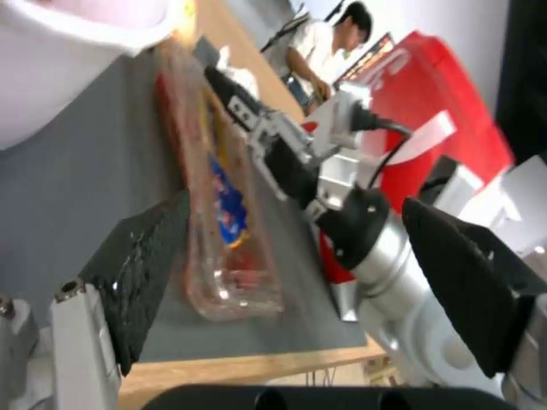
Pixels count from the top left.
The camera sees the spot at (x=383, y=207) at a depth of 0.242 meters.
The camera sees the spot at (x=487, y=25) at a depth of 3.554 meters.
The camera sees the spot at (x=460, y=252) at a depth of 0.089 meters.
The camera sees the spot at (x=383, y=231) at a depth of 0.237 meters.
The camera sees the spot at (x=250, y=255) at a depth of 0.252 meters.
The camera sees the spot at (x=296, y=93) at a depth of 2.061 meters.
